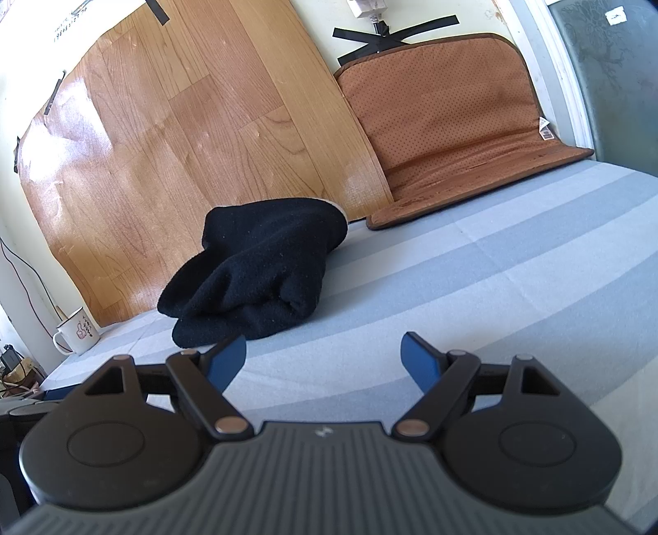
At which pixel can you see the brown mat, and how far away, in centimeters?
(444, 123), 37.7 centimeters

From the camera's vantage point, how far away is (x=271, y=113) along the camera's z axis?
0.42 metres

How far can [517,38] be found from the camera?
312 millimetres

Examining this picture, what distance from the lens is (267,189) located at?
461mm

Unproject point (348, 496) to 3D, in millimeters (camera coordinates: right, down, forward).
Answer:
(4, 38, 40)

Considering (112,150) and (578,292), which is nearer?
(578,292)

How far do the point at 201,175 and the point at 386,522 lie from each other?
0.52 meters

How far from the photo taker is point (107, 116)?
0.42 meters

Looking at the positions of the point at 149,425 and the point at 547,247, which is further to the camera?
the point at 547,247

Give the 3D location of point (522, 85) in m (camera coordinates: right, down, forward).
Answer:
(0.313, -0.283, 0.341)

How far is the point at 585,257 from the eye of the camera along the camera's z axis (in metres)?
0.14

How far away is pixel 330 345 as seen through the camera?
18.2 cm

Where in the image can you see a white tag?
(545, 128)

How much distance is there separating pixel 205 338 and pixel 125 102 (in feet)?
1.55

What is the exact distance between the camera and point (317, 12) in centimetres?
35.5

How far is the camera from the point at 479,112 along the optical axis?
36.4cm

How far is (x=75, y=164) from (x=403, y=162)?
0.64 metres

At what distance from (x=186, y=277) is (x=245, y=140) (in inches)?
10.13

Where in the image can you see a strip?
(158,12)
